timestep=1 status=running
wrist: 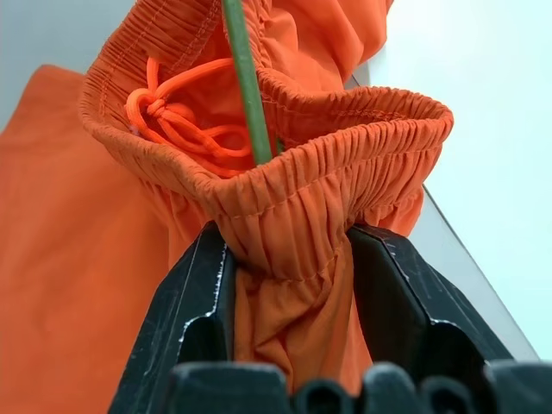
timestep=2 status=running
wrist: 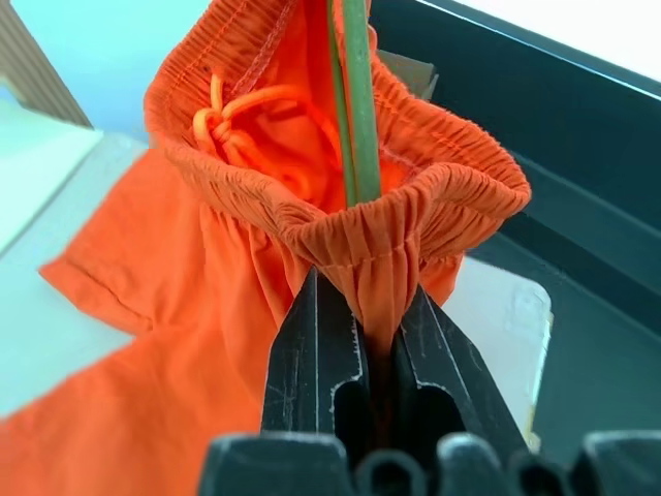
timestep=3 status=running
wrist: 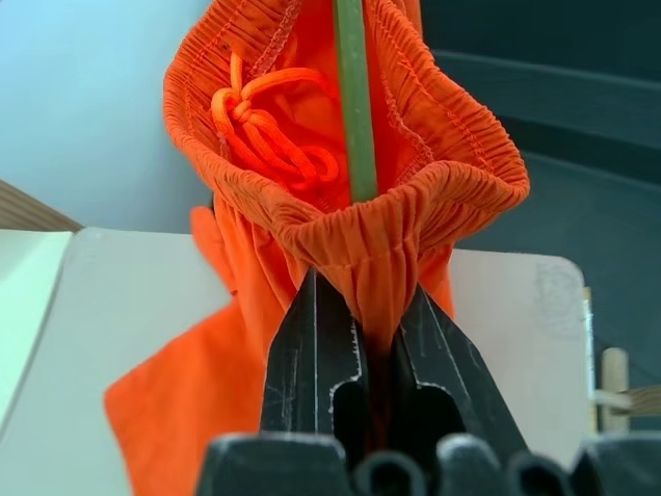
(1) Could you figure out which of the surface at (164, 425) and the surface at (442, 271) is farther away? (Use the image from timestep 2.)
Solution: the surface at (164, 425)
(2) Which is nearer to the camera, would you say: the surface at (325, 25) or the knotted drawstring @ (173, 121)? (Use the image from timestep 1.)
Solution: the knotted drawstring @ (173, 121)
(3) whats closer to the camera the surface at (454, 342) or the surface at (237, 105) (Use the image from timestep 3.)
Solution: the surface at (454, 342)
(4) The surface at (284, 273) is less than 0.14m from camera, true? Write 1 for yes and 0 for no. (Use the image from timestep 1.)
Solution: 1
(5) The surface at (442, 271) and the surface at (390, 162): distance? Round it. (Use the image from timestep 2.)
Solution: 0.03m
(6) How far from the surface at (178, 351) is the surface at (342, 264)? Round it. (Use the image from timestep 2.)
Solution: 0.21m
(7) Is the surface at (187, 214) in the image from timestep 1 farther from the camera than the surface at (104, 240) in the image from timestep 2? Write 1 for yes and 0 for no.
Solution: 0
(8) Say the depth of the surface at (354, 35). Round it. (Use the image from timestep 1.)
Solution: 0.18m
